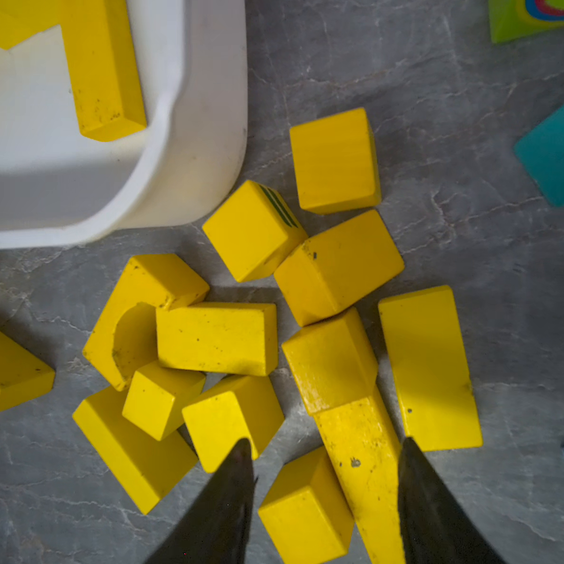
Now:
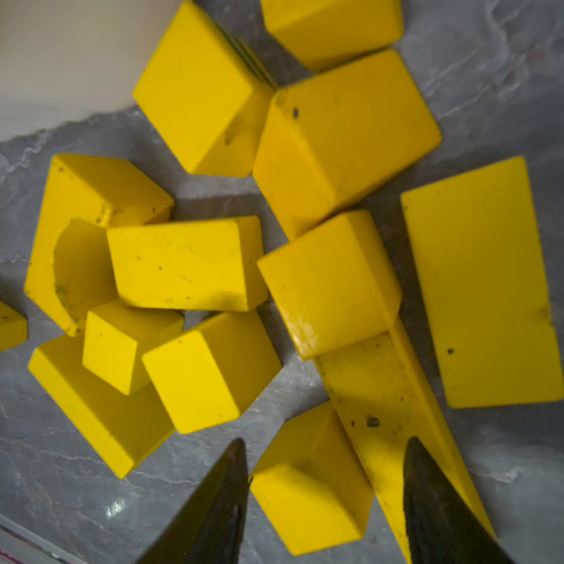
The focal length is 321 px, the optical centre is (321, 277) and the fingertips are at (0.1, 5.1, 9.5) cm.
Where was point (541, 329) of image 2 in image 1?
[466, 397]
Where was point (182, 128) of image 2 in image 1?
[236, 253]
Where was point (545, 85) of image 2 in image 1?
[466, 243]
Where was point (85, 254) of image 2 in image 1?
[139, 326]
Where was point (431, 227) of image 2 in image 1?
[397, 327]
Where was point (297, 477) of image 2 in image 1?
[296, 506]
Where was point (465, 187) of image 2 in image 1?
[418, 302]
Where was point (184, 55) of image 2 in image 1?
[242, 212]
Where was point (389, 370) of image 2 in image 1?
[368, 423]
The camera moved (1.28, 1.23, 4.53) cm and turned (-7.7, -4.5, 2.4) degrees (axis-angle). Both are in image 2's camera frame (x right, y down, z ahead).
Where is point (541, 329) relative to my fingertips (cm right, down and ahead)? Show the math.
In image 1: (466, 397)
Lens distortion: small
Corrected for the turn = (466, 397) rotated by (7.7, 4.5, -2.4) degrees = (495, 347)
Parallax in x = 495 − 541 = -46 px
Pixels from centre = 495 − 321 = 174 px
Depth = (focal length × move right − pixels from centre × move ahead) / parallax = (321 × 1.28 − 174 × 4.53) / (-46) = (410.88 − 788.22) / (-46) = -377.34 / (-46) = 8.2 cm
Right of the camera = (x − centre x) × depth / focal length = (541 − 321) × 8.2 / 321 = 5.6 cm
Down from the camera = (y − centre y) × depth / focal length = (329 − 277) × 8.2 / 321 = 1.3 cm
Offset = (right, down, depth) − fingertips = (5.6, 1.3, 8.2) − (0.1, 5.1, 9.5) = (5.5, -3.8, -1.3) cm
Is that point where the fingertips would close? no
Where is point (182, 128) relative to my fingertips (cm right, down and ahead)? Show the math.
In image 1: (236, 253)
Lens distortion: small, but non-square pixels can throw off triangulation
Depth ≈ 8.8 cm
Right of the camera ≈ -3.8 cm
Down from the camera ≈ -3.8 cm
Offset = (right, down, depth) − fingertips = (-3.8, -3.8, 8.8) − (0.1, 5.1, 9.5) = (-3.9, -8.9, -0.7) cm
Is that point where the fingertips would close? no
